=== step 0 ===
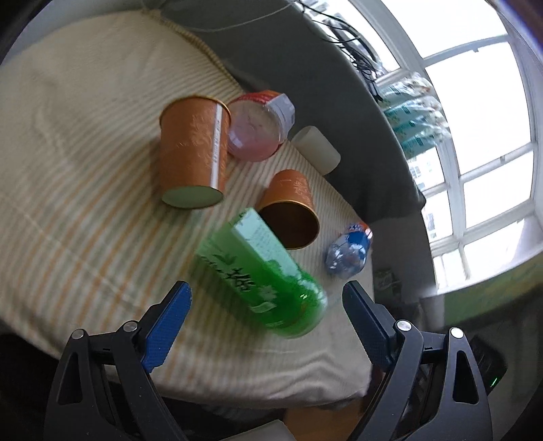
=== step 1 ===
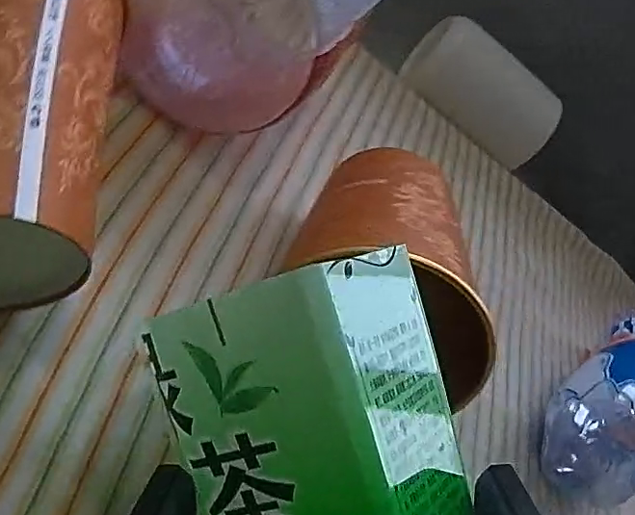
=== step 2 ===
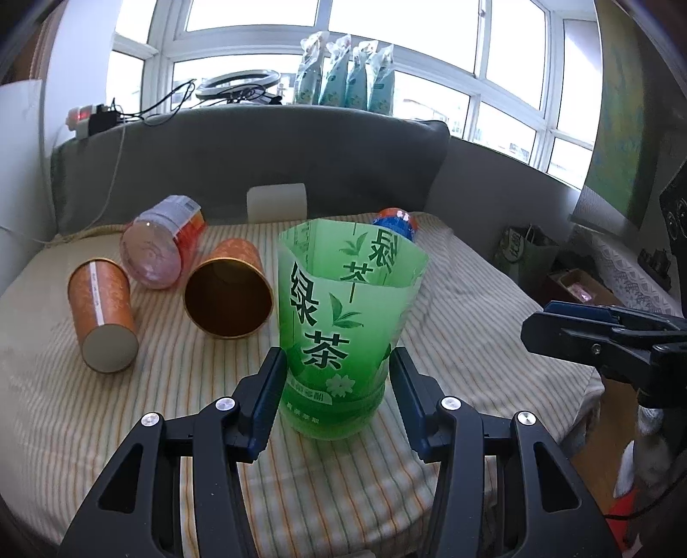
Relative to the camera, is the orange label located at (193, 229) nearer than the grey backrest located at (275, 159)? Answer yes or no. Yes
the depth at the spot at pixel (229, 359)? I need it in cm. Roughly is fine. 19
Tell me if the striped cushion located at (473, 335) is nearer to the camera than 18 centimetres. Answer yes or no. No
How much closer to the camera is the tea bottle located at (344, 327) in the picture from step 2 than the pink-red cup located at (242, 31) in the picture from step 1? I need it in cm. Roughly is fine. 9
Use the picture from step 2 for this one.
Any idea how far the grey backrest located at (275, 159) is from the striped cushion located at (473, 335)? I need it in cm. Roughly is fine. 39
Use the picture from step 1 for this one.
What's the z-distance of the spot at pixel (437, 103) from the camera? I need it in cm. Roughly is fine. 37
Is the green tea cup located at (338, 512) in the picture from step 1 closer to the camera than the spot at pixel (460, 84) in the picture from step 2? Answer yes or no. Yes
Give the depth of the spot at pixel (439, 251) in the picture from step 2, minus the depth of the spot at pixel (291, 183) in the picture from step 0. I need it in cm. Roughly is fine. 14
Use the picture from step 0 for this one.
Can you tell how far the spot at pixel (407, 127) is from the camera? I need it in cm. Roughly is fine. 50
